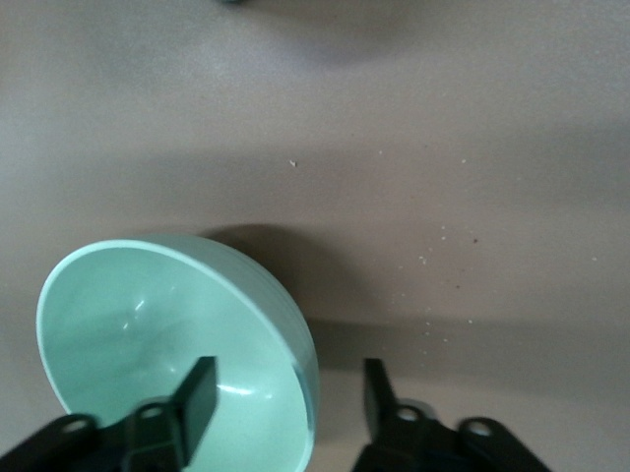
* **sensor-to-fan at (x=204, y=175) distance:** fan not found
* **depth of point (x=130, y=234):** 21 centimetres
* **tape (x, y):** not in the image
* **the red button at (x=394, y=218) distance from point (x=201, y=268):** no red button visible
